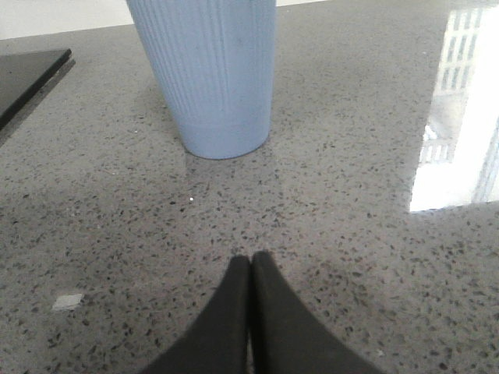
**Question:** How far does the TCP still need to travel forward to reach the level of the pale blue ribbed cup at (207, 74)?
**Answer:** about 9.6 cm

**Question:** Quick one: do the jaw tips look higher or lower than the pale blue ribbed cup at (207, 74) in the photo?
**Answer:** lower

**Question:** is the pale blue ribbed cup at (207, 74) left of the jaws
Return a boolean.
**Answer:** true

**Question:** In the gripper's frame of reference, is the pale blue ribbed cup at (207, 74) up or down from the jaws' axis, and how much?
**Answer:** 5.3 cm up

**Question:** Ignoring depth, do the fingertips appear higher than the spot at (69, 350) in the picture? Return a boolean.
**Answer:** true

